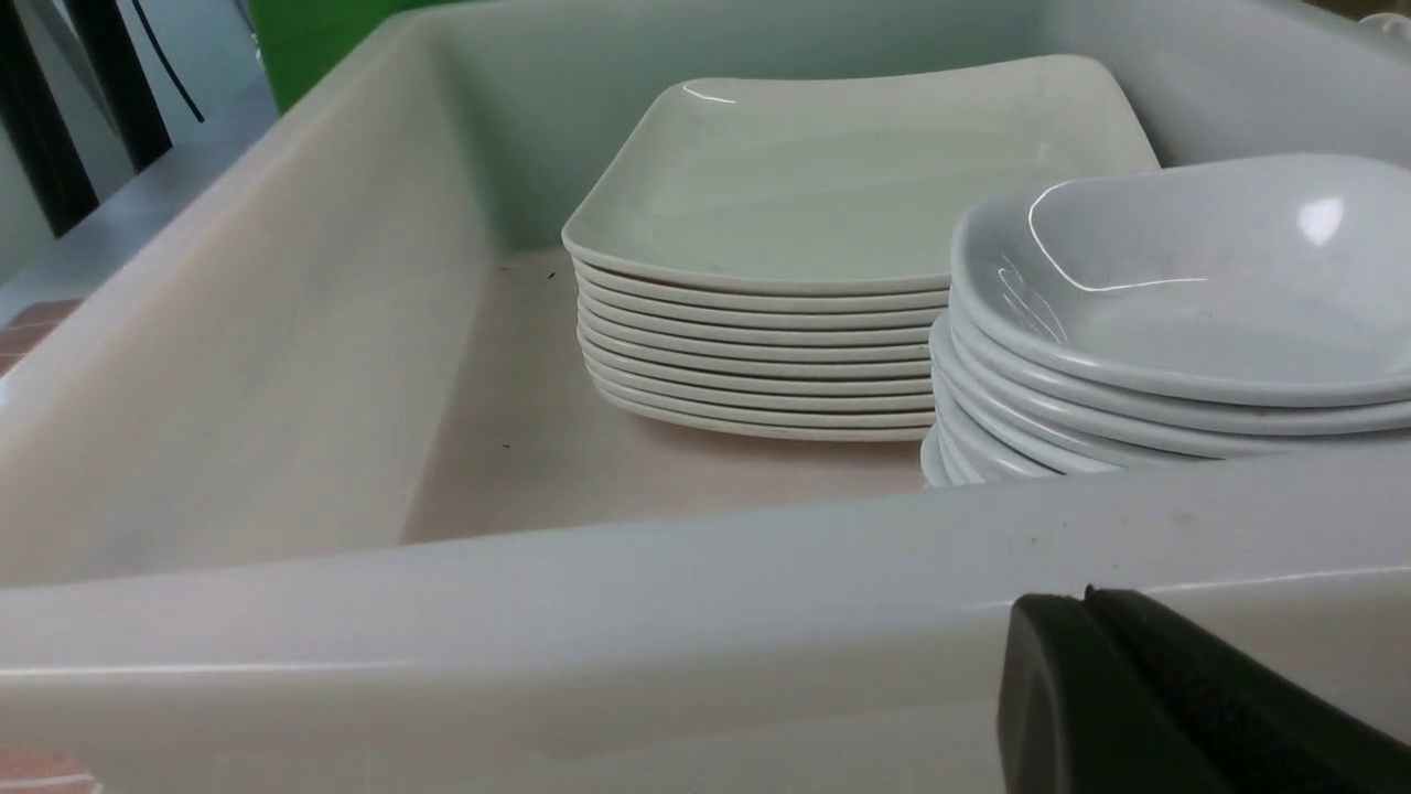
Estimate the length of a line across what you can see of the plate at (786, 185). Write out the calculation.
Real size ≈ 23.5 cm
Edge pixels: (583, 201), (1156, 162)
Size in the image = √((1156 − 583)² + (201 − 162)²) = 574 px
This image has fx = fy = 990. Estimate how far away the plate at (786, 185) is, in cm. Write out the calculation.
Distance from the camera = focal length × real size / size in the image = 990 × 23.5 / 574 = 40.5 cm
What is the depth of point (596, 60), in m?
0.563
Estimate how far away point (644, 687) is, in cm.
14.8
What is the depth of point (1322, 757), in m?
0.083
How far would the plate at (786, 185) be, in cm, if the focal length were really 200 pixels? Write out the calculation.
Distance from the camera = focal length × real size / size in the image = 200 × 23.5 / 574 = 8.2 cm
